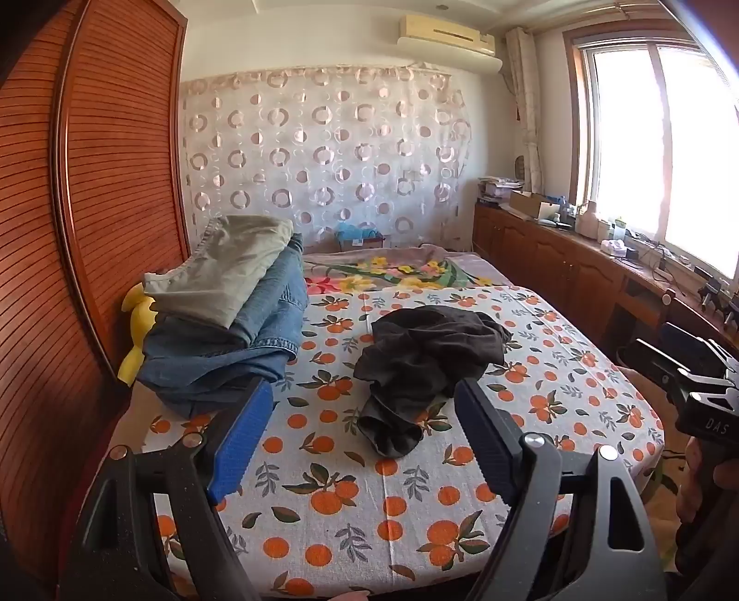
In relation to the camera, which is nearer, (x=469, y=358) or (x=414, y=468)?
(x=414, y=468)

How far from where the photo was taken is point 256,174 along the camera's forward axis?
5.633ft

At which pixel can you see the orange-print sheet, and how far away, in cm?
(370, 490), 20.5 cm

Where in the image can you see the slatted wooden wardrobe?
(93, 185)

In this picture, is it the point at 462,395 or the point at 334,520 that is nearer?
the point at 462,395

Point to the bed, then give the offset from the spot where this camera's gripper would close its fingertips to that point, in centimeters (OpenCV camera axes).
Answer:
(578, 393), offset (27.6, 6.6, 15.1)

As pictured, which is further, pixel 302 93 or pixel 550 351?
pixel 302 93

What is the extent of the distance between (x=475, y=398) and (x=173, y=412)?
31.1 cm

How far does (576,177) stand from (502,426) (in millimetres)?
2188

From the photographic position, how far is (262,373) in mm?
250

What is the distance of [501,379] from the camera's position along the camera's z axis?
0.32m

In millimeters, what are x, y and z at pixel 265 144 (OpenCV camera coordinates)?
(-653, -1154, 1625)

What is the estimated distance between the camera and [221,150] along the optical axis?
1.57 m

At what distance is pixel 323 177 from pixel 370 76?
84.5 centimetres

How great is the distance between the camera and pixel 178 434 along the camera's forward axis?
23.4 centimetres

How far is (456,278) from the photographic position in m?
1.22

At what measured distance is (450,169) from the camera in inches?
75.20

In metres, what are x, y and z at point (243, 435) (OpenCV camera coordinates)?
(-0.038, 0.039, 0.081)

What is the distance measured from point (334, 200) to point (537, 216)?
4.540 feet

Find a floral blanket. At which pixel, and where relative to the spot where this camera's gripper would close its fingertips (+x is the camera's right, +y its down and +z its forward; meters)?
(393, 273), offset (0.131, -0.210, 1.082)

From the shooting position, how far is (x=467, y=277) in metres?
1.25
